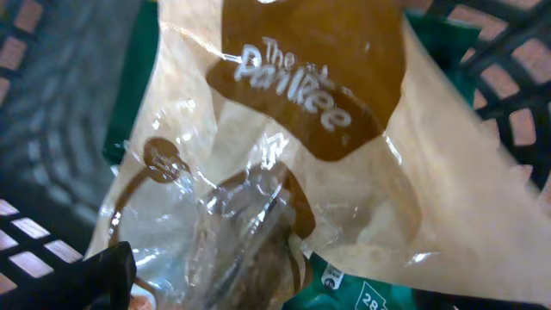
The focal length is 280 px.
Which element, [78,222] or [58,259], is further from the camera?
[78,222]

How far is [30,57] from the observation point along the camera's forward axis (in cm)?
24.0

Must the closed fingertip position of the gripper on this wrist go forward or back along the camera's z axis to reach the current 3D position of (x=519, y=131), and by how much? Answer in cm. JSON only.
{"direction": "forward", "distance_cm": 4.6}

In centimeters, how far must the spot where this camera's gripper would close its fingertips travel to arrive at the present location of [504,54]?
13.9

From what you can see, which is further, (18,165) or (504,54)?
(18,165)

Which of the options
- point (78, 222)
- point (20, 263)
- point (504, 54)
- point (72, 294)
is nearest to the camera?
point (72, 294)

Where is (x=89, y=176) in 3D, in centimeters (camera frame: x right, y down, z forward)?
(-15.9, 1.9, 24.0)

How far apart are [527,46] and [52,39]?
33.5 centimetres

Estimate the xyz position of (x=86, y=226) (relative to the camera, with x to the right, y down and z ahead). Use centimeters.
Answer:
(-15.8, 6.2, 23.5)

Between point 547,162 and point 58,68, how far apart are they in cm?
34.8

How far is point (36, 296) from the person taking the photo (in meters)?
0.060

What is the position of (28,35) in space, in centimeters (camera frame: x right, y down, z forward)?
(-20.4, -9.9, 23.2)

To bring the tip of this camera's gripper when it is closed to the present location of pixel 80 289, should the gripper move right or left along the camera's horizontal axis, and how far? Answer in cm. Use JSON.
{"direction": "left", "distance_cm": 4.7}

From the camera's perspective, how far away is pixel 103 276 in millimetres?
77

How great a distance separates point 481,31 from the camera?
0.418ft

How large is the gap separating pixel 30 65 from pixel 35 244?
15.4cm

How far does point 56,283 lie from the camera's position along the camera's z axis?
64mm

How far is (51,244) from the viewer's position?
0.213 metres

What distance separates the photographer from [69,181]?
24.3 centimetres

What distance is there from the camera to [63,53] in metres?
0.247

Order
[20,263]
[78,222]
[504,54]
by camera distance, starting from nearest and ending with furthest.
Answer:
[504,54] < [20,263] < [78,222]

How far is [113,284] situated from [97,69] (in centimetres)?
22.1

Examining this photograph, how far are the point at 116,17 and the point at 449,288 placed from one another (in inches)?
11.35

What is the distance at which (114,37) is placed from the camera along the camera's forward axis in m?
0.238

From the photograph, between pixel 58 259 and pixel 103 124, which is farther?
pixel 103 124

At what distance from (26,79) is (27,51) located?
25 mm

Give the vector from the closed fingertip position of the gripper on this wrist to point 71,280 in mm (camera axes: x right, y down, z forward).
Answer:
(-48, -4, -28)
